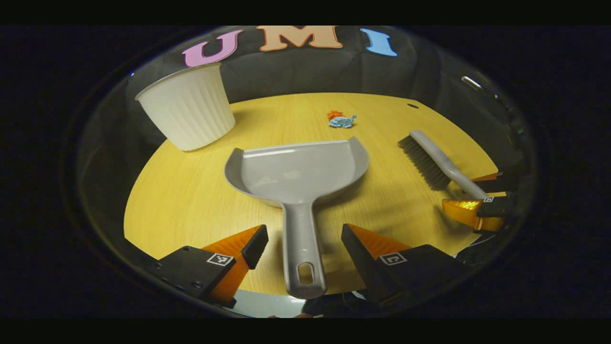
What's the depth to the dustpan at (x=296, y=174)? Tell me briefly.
Looks like 222 millimetres.
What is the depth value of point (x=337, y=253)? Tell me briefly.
I'd estimate 145 millimetres.
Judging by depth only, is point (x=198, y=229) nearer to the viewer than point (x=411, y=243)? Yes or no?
No.
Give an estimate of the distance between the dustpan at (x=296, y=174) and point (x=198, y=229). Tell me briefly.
Around 181 millimetres.
